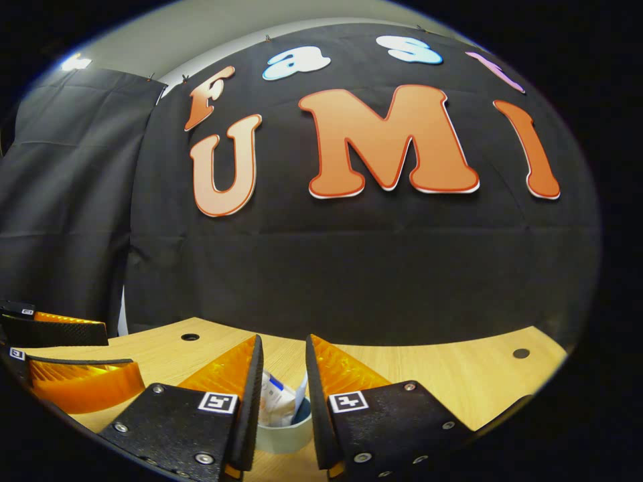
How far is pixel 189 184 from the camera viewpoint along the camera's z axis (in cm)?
62.1

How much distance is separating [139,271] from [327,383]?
2.883 feet

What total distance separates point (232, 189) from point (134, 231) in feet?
1.610

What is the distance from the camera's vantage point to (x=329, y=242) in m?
0.496

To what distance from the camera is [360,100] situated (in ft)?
1.316

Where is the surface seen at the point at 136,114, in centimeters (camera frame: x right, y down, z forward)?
(-85.0, -74.8, 55.5)

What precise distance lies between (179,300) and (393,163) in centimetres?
87.2

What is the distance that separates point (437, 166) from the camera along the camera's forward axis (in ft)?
1.245

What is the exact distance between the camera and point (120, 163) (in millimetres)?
539

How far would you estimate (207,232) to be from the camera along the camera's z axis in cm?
61.9

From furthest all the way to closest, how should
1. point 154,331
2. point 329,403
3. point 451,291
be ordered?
point 154,331, point 451,291, point 329,403

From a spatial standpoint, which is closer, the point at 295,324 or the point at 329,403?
the point at 329,403

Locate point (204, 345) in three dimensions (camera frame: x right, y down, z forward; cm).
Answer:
(-32.7, 35.1, 48.6)

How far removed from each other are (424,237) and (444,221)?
60 mm

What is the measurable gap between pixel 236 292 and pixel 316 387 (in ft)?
1.972

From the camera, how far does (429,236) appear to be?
0.423 m

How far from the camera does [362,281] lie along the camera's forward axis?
1.598ft

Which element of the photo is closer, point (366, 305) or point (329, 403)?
point (329, 403)

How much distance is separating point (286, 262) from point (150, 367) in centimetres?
49.4

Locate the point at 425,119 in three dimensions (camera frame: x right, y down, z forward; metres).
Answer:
(0.252, -0.303, 0.362)

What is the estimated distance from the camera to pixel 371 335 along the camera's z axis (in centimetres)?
49.9

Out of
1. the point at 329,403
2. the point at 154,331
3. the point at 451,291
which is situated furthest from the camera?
the point at 154,331

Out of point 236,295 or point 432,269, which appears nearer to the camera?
point 432,269
